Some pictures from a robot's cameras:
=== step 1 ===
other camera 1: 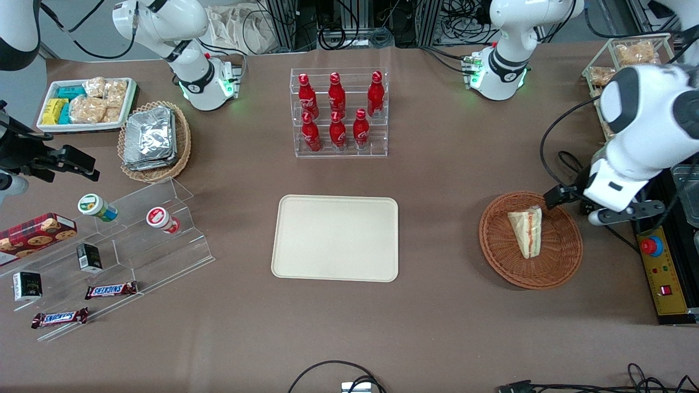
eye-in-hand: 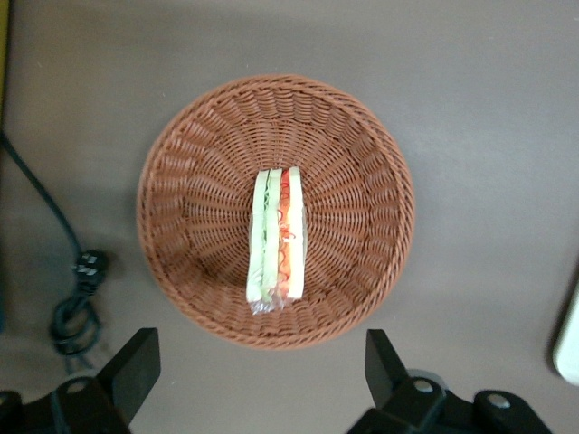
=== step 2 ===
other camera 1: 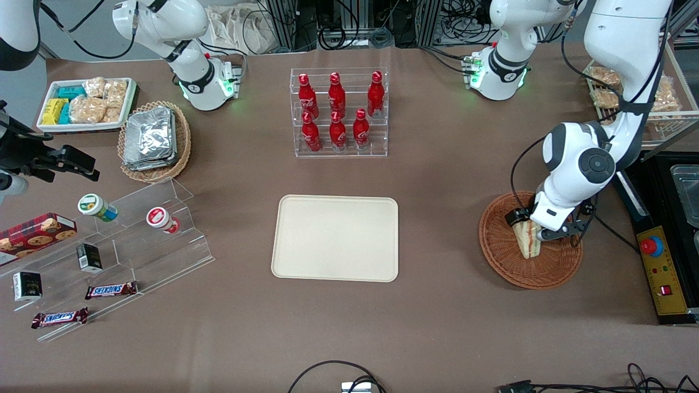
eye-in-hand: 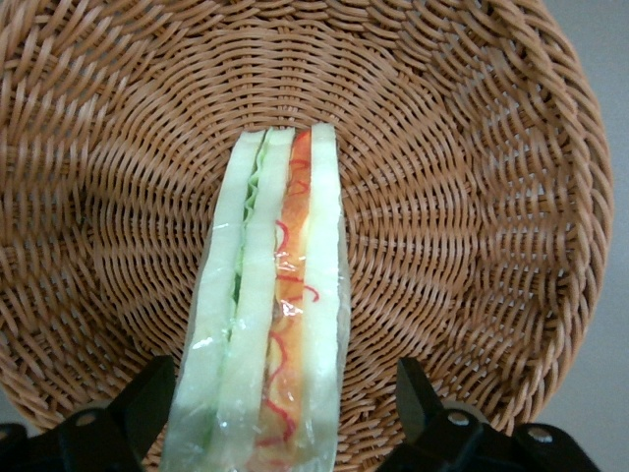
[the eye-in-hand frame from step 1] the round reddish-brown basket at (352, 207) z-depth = 0.406 m
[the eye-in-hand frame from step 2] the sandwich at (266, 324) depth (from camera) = 0.123 m
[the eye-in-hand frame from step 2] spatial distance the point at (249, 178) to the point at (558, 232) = 0.138 m
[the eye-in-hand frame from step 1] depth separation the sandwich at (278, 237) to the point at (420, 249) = 0.097 m
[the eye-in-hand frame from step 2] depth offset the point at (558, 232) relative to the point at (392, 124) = -0.028 m
